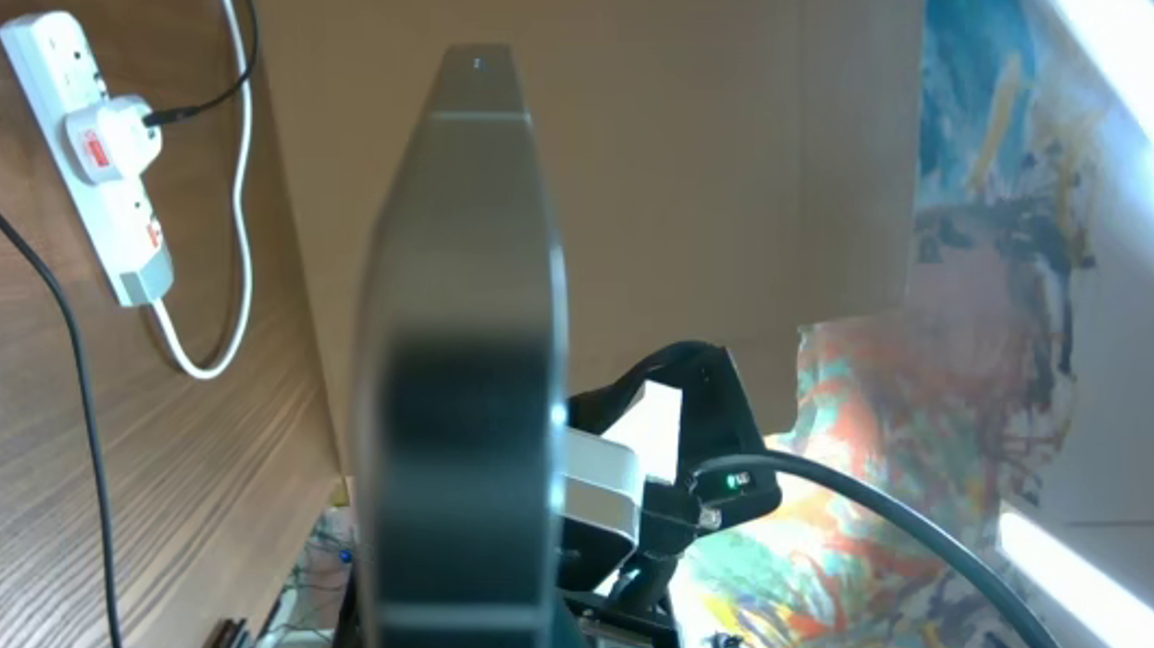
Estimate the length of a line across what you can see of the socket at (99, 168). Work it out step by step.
True span ≈ 20.3 cm
Endpoints: (33, 15), (155, 299)
Span in the image = √((155 - 33)² + (299 - 15)²) = 309 px
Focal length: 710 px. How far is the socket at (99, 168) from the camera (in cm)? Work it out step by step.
Distance from the camera = focal length × true span / span in the image = 710 × 20.3 / 309 = 46.6 cm
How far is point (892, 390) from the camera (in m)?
2.51
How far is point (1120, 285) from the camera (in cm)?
232.0
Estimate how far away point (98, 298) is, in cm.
50.4
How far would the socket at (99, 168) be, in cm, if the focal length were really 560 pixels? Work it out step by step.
Distance from the camera = focal length × true span / span in the image = 560 × 20.3 / 309 = 36.8 cm
